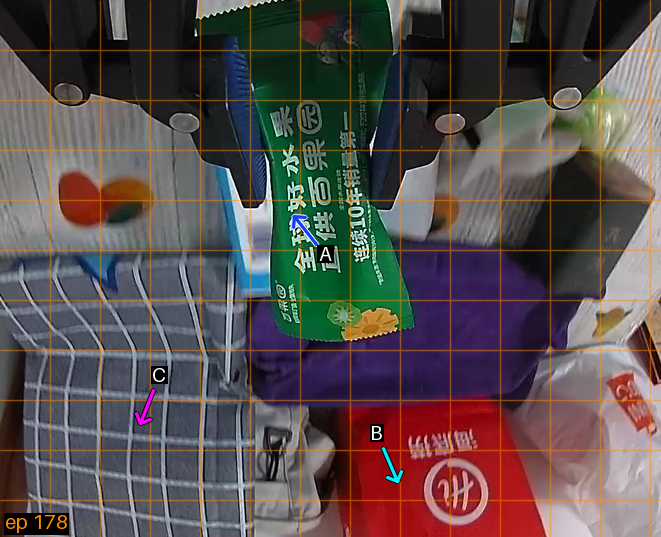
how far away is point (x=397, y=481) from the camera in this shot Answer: 39.2 cm
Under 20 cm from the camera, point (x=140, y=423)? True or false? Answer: False
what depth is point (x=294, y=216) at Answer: 11.9 cm
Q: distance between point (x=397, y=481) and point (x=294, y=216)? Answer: 38.4 cm
